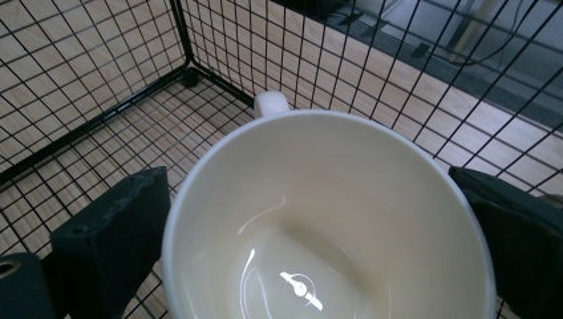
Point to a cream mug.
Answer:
(325, 219)

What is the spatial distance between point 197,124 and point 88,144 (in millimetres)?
78

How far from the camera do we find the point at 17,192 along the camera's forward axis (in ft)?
0.604

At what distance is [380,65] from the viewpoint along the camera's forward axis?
0.855ft

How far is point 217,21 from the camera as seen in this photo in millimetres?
298

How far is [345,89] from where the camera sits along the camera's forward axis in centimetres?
24.2

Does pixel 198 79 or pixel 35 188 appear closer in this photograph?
pixel 35 188

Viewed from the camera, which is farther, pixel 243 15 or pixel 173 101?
pixel 243 15

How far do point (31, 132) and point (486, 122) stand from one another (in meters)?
0.346

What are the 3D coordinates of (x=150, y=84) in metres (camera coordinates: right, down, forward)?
(-0.106, -0.062, 0.236)

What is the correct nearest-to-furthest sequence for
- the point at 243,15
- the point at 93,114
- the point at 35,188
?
the point at 35,188 < the point at 93,114 < the point at 243,15

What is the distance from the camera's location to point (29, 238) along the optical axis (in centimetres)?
16.7

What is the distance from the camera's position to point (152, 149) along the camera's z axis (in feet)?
0.672

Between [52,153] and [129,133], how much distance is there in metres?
0.052

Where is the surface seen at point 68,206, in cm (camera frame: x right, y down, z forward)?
(-13.3, 2.9, 17.9)

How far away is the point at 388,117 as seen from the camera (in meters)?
0.226

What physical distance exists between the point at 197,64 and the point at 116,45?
9.2 centimetres

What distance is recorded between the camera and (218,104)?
0.231 meters
